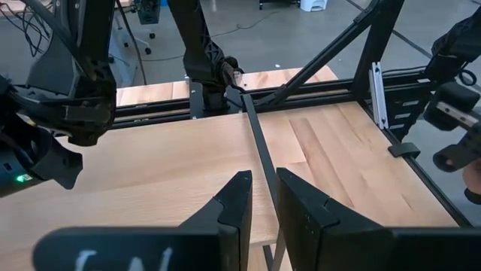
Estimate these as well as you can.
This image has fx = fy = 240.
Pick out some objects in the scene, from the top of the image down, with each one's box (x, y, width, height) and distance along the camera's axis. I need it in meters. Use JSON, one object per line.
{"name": "black metal frame", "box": [113, 0, 359, 227], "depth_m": 0.630}
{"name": "silver metal bracket", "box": [369, 62, 20, 67], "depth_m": 0.555}
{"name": "black strap", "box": [388, 142, 32, 16], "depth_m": 0.495}

